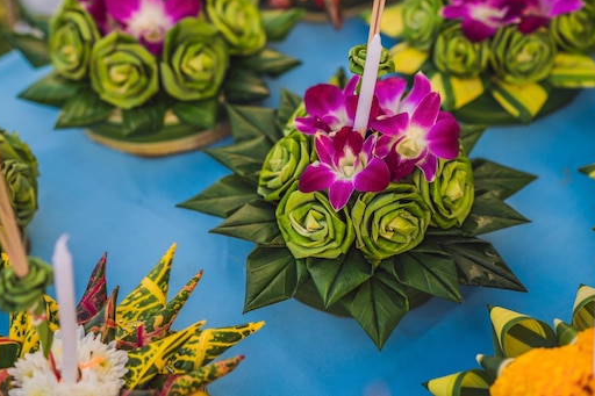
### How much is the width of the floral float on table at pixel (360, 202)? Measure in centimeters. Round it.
21 cm

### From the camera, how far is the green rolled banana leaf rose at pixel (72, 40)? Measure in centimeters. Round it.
84 cm

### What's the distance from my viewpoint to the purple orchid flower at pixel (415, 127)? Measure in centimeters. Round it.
71 cm

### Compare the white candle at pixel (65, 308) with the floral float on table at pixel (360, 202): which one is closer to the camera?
the white candle

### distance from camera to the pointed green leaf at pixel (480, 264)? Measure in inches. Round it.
28 in

